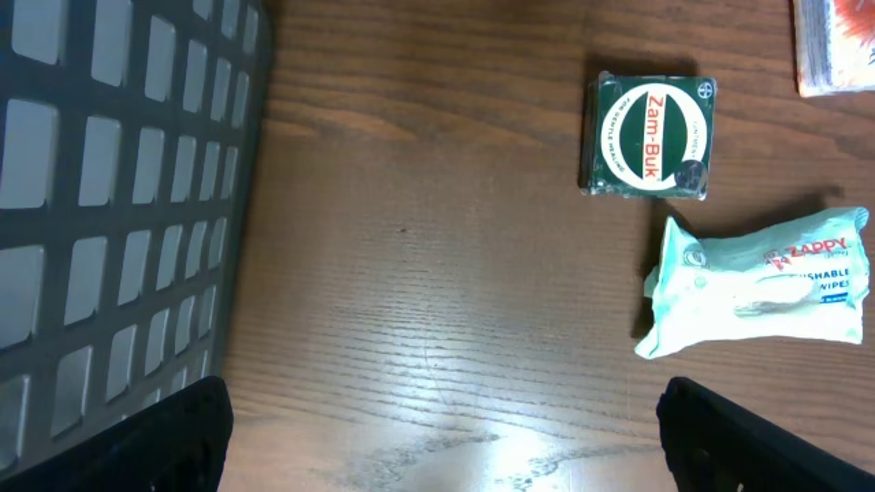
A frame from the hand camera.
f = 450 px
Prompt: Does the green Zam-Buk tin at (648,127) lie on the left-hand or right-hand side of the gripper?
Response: I'm going with right.

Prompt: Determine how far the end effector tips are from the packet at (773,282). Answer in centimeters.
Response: 21.5 cm away.

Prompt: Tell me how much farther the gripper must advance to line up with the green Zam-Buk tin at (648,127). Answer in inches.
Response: Estimated 6.6 in.

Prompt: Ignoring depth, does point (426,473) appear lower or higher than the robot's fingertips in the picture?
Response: Point (426,473) is lower in the picture.

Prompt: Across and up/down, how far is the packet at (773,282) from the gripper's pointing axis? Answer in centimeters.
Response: To center the packet at (773,282) on the tool axis, the gripper moves 17.1 cm to the right and 4.3 cm down.

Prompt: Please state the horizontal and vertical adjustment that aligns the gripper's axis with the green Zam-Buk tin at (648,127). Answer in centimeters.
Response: Move the gripper 11.0 cm to the right and 2.6 cm up.

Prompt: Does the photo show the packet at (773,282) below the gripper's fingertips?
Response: No.

